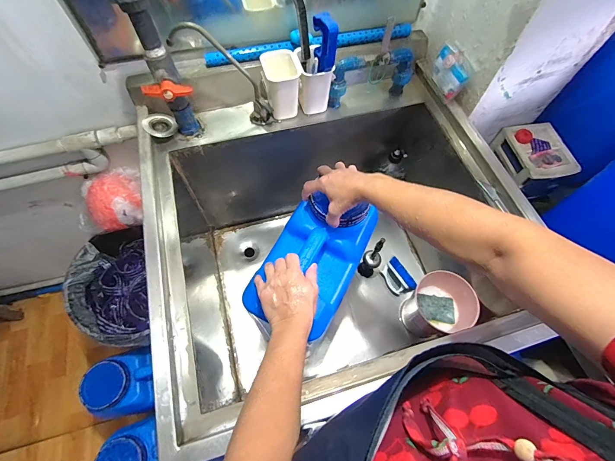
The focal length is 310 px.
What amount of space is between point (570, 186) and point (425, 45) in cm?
55.0

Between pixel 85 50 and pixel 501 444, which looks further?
pixel 85 50

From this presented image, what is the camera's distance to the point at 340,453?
9.53 inches

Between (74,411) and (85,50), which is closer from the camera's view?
(85,50)

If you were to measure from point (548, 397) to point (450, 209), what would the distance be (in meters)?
0.205

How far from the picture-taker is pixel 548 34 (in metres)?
0.584

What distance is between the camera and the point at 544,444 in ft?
0.630

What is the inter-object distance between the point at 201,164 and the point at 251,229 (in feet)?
0.821

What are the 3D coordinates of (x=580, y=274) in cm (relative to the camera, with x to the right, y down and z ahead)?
(23.0, 3.7, 26.2)

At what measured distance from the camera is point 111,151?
865mm

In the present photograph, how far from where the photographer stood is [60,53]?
615mm

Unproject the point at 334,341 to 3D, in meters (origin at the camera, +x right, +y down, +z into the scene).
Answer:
(0.074, 0.310, 0.867)

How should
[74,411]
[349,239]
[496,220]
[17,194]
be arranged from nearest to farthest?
[496,220] → [349,239] → [17,194] → [74,411]

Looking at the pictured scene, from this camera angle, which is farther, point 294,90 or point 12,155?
point 12,155

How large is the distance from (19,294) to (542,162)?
1.835m

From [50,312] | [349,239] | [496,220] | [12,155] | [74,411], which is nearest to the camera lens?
[496,220]

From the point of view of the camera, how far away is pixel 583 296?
0.821ft

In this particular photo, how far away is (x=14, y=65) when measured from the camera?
23.55 inches

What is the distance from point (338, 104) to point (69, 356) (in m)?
1.366

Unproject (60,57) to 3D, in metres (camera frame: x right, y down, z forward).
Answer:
(-0.491, -0.345, 0.619)

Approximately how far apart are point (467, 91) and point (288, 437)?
0.761 m

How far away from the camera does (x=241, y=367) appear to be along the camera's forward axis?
32.56 inches

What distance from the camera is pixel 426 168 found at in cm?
85.3
